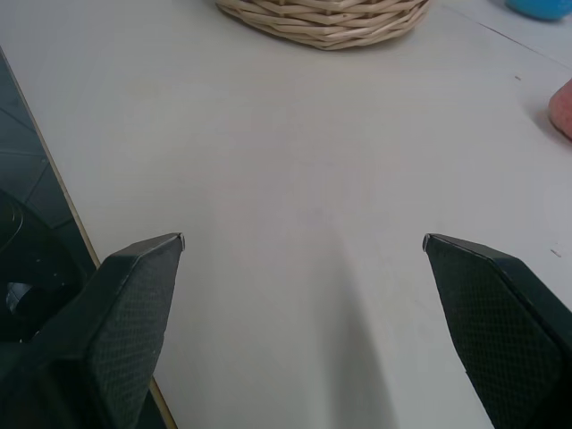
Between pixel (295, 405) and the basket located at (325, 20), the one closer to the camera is pixel (295, 405).
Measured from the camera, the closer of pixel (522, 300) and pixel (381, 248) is pixel (522, 300).
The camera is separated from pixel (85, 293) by 63 mm.
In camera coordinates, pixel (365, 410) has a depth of 120 mm.
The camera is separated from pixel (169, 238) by 93 mm.
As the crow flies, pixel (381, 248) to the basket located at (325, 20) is 161 mm.
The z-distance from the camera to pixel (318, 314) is 141 mm.
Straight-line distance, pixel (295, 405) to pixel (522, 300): 84 mm.
